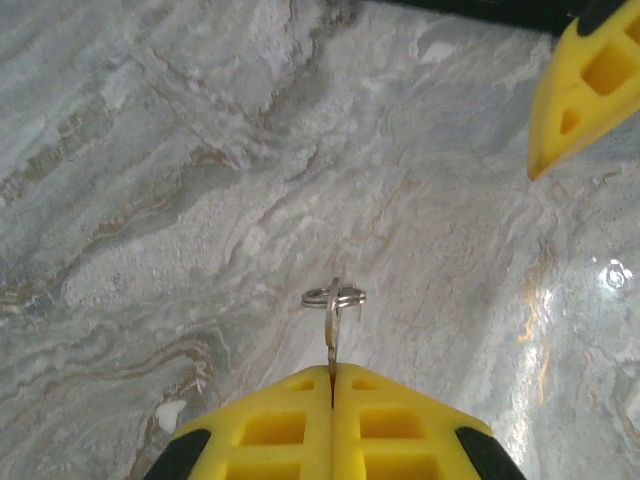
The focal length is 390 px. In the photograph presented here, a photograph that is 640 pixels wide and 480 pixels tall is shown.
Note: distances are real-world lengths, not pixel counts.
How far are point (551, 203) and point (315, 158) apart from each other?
18.3cm

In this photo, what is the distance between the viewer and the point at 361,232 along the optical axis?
11.64 inches

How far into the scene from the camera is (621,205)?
0.281 m

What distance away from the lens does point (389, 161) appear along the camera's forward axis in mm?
312

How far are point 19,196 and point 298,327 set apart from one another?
0.258 m

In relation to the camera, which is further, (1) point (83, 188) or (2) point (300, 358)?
(1) point (83, 188)

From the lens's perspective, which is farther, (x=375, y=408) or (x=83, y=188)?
(x=83, y=188)

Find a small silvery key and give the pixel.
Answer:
(333, 318)

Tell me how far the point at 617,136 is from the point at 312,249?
24.8cm

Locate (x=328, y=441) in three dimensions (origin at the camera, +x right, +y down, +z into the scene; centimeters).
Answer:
(0.2, 3.1, 6.0)

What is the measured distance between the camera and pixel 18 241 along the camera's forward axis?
0.309 metres

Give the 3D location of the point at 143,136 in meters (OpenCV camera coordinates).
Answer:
(-0.150, -0.089, 0.335)

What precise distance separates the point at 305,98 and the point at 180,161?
119 millimetres

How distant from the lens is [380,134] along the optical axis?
0.321 m

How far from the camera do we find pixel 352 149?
0.319 meters

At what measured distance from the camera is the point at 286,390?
0.255ft

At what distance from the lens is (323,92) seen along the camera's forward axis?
1.110 feet

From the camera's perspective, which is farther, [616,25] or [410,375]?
[410,375]
